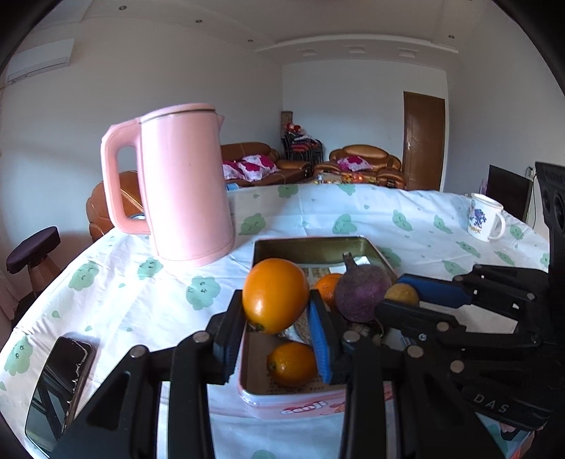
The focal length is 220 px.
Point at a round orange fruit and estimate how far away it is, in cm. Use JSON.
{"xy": [275, 293], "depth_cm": 9.8}
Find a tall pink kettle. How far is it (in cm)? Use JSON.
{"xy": [175, 142], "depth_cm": 23.0}
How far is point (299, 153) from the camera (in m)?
3.92
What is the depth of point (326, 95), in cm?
362.9
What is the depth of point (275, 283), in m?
0.10
